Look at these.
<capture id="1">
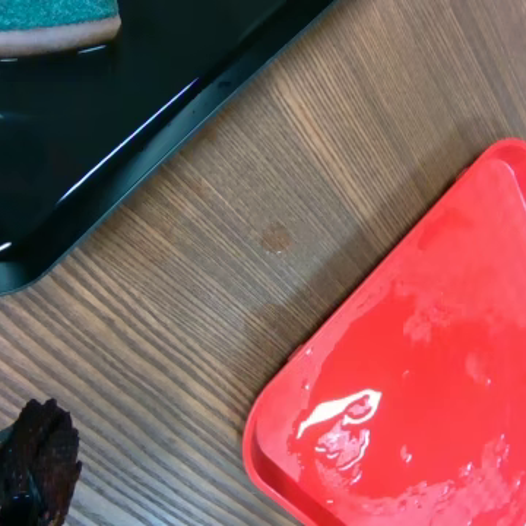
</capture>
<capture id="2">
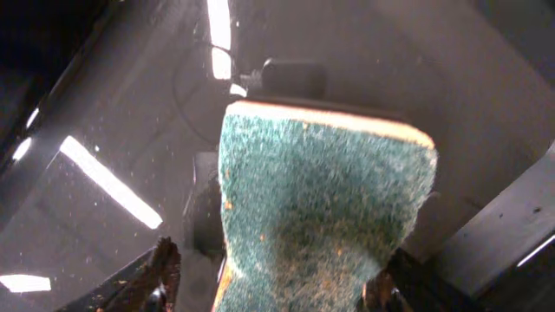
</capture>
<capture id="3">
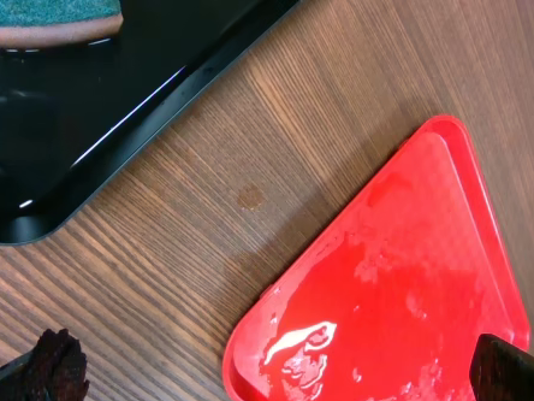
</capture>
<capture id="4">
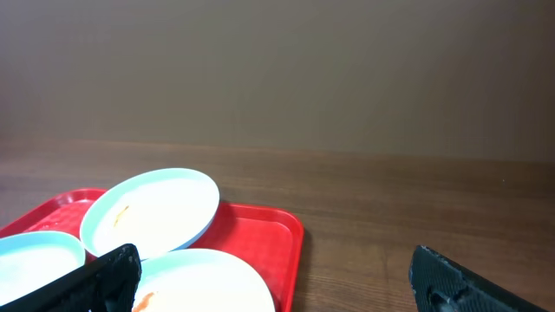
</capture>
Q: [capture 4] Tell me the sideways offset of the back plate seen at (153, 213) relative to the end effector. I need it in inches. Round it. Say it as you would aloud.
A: left seven inches
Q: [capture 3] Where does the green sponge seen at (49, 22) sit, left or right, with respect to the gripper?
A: left
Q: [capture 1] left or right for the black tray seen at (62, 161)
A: left
